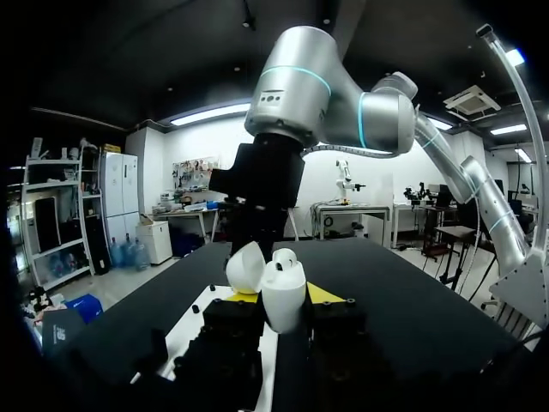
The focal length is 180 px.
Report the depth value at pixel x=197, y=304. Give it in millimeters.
About 270 mm.
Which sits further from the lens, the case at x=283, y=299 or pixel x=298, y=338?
Pixel x=298, y=338.
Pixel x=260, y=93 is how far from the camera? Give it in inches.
About 6.7 in.
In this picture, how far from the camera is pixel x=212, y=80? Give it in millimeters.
About 2383 mm.
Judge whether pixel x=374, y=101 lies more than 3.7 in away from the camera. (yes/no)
Yes.
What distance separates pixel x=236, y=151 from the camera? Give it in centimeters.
About 307.3 cm.
